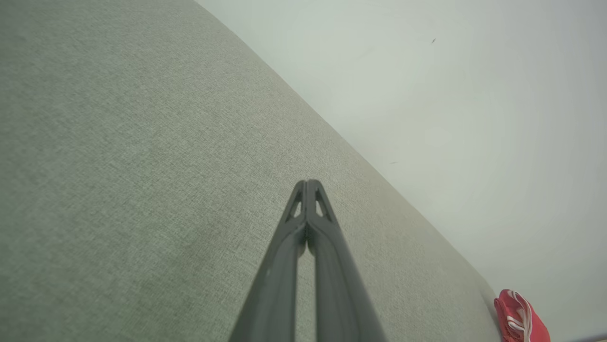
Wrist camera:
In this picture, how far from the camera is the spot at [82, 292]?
~0.104 m

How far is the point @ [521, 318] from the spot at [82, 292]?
~0.631 m

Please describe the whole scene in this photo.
A dark grey gripper with its two fingers together points out over a wide, plain, grey-green speckled surface. A pale wall runs diagonally across the upper right. Near the lower right corner there is a red item with white markings, partly hidden at the edge of the surface.

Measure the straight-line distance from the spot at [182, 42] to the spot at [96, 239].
~0.241 m

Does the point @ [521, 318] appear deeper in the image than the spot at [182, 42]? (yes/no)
yes

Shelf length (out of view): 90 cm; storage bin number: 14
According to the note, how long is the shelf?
90 cm

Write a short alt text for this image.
Closed gripper over a bare speckled surface

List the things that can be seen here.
A grey two-fingered gripper, a speckled grey-green surface, a pale wall, and a red and white item.

